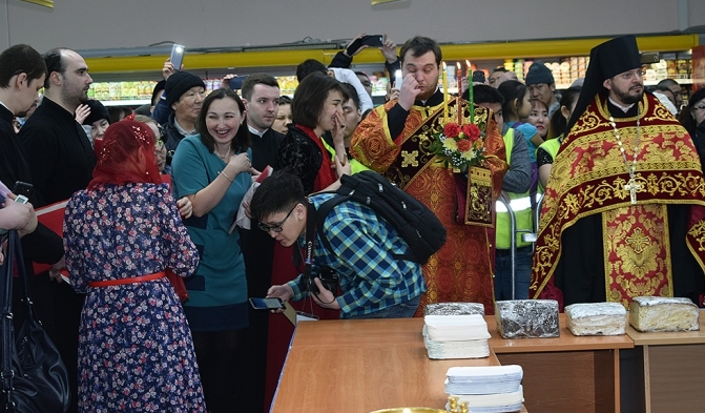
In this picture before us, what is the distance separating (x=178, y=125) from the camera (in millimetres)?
5387

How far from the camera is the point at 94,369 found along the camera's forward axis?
11.9 ft

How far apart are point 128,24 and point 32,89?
297 inches

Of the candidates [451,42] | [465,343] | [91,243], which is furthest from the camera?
[451,42]

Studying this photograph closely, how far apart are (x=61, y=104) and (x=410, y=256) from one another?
1836mm

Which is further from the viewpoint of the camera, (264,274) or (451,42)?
(451,42)

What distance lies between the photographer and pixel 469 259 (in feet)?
14.8

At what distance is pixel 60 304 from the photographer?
4295 mm

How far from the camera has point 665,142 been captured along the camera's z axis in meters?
4.29

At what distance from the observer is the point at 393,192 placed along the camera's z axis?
3.61 metres

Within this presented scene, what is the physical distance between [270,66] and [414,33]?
2273 mm

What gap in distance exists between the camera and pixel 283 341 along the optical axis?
15.0 ft

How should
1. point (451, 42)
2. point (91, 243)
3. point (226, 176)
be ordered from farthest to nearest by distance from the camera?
point (451, 42) > point (226, 176) > point (91, 243)

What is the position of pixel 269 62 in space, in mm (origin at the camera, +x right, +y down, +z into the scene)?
(-814, -1412, 9062)

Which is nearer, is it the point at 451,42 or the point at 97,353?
the point at 97,353

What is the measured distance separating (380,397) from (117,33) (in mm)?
9362

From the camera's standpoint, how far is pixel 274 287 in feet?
12.5

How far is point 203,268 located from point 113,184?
80 cm

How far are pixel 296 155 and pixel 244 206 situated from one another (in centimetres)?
37

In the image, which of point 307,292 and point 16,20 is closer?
point 307,292

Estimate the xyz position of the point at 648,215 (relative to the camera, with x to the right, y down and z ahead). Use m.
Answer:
(1.38, 0.04, 4.31)

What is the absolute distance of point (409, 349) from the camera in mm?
3156

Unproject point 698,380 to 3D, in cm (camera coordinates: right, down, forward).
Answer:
(122, 62, 326)
